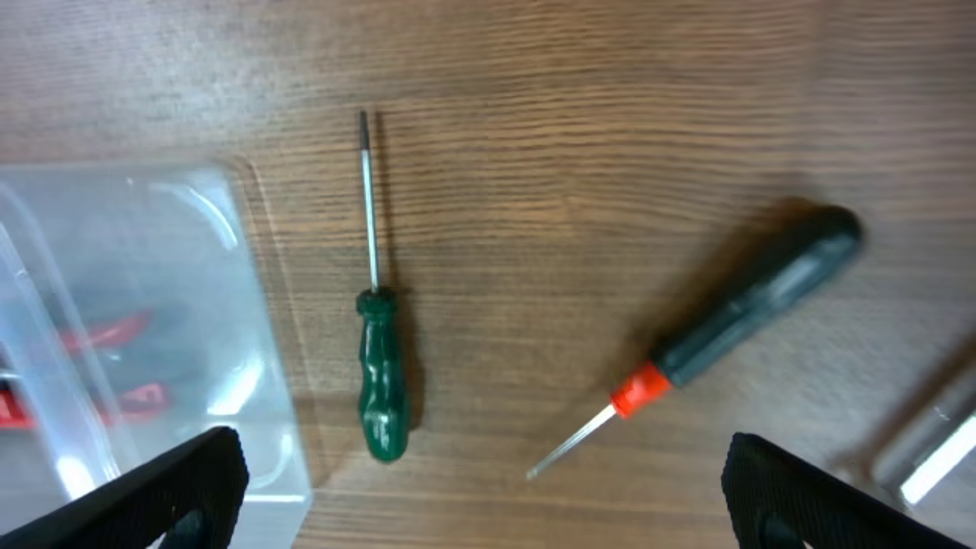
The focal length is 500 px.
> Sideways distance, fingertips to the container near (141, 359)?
Left: 15.6 centimetres
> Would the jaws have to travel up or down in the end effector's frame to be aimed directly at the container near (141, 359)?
Down
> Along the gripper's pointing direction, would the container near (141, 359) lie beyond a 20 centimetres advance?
No
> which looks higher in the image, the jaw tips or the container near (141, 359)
The container near (141, 359)
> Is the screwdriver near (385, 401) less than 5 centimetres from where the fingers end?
No
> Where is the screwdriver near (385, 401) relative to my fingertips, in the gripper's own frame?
Left: 3.9 centimetres / down: 5.4 centimetres / forward: 8.1 centimetres
